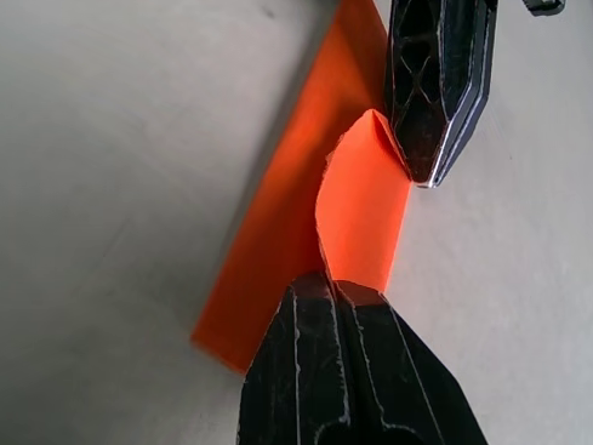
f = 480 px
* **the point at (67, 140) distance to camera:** 8.6 centimetres
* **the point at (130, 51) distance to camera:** 10.0 centimetres
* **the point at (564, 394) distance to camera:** 16.7 centimetres
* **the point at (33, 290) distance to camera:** 7.5 centimetres
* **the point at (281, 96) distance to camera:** 12.3 centimetres
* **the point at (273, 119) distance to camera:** 11.8 centimetres
